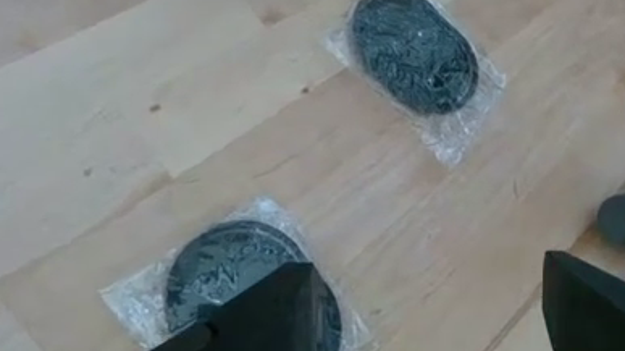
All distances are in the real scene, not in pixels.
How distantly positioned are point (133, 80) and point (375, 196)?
0.488 ft

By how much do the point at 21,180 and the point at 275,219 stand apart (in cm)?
12.2

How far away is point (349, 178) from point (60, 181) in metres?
0.150

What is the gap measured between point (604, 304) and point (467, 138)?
276 millimetres

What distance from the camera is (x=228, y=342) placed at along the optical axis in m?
0.070

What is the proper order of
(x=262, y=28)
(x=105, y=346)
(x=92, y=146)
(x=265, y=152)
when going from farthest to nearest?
1. (x=262, y=28)
2. (x=265, y=152)
3. (x=92, y=146)
4. (x=105, y=346)

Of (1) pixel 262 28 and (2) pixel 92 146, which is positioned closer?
(2) pixel 92 146

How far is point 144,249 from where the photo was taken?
27.2 cm

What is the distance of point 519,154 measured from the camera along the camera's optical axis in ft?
1.144

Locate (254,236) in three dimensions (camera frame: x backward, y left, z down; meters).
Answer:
(-0.282, 0.030, 0.032)

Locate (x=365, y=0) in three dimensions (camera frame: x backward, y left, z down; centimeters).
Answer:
(-34.7, -3.6, -11.6)

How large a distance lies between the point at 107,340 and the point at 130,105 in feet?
0.388

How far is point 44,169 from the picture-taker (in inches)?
10.66

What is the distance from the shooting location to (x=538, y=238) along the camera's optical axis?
1.097ft

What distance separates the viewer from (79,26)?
295 millimetres

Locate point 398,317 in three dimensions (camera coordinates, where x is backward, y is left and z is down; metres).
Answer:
(-0.295, -0.049, 0.081)

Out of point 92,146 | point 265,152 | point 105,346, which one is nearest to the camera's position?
point 105,346

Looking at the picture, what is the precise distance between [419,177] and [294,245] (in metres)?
0.092

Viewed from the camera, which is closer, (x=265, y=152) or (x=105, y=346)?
(x=105, y=346)

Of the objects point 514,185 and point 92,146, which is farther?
point 514,185

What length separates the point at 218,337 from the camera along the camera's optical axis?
72 millimetres

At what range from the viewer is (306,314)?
0.093 meters

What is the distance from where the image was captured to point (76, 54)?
0.290 metres
